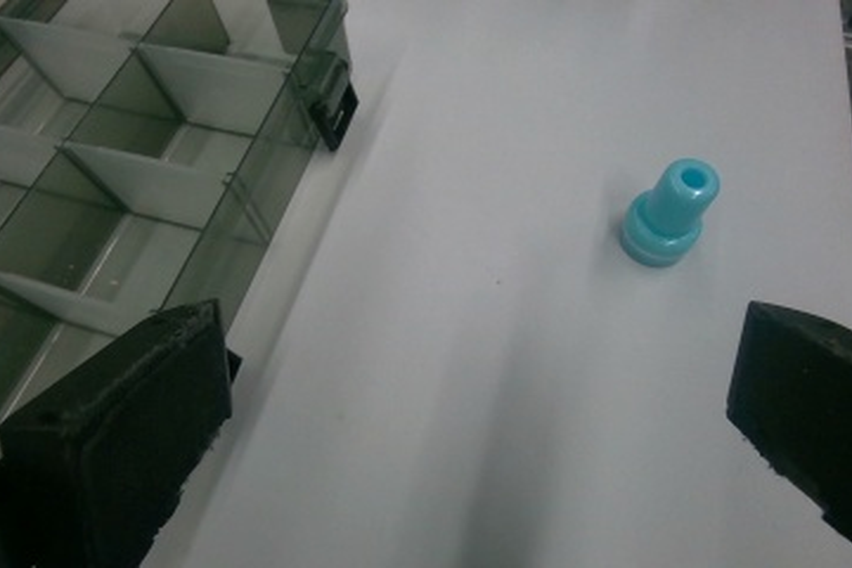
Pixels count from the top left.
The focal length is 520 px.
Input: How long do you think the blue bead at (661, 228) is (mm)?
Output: about 39mm
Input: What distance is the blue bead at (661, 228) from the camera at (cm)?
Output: about 17.7cm
